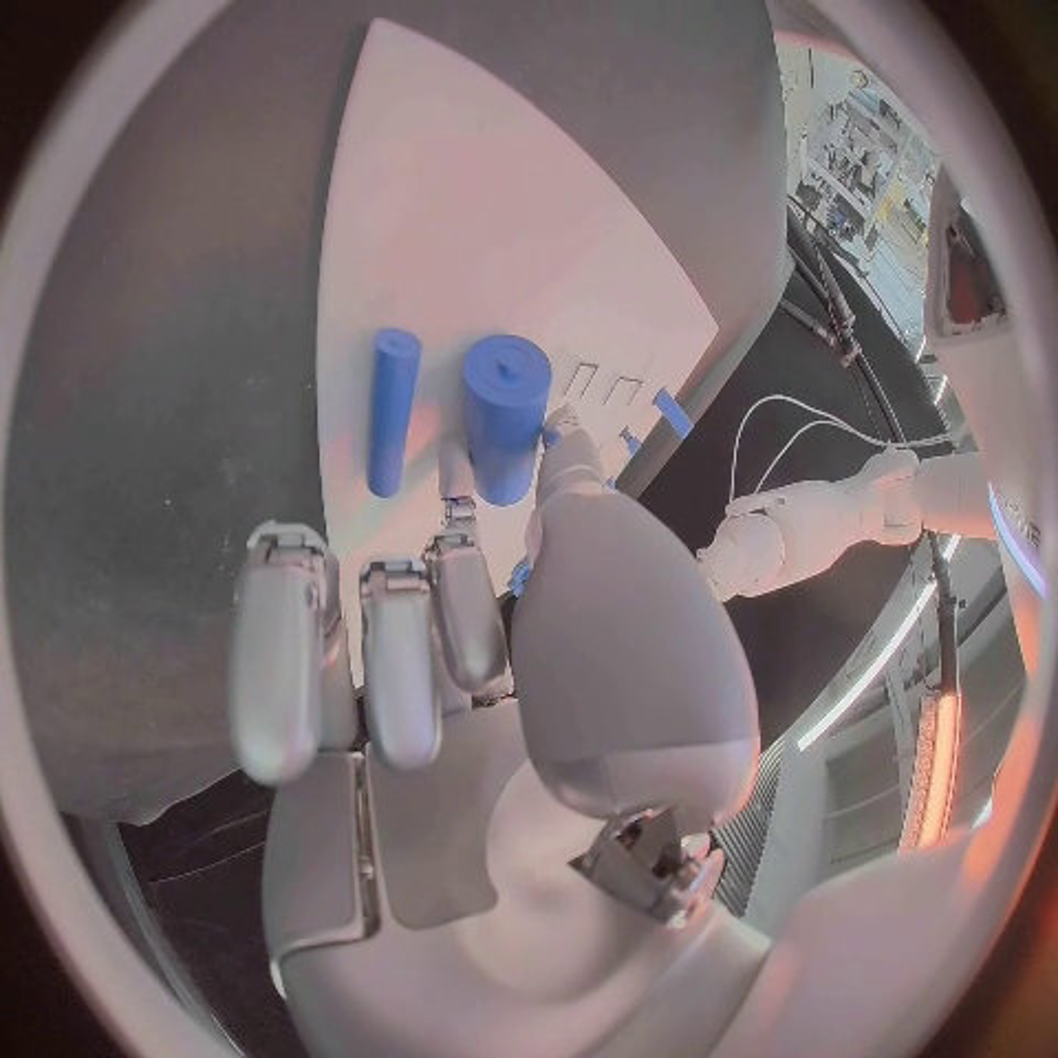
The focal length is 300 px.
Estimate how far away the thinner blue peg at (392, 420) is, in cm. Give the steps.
Real size ≈ 4.8 cm
Edges: (388, 497), (398, 330)
Size in the image = √((398 - 388)² + (497 - 330)²) = 167 px
Distance from the camera = focal length · real size / size in the image = 300 · 4.8 / 167 = 8.6 cm
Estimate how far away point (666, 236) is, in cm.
12.3
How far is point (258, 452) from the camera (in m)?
0.076
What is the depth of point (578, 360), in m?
0.152
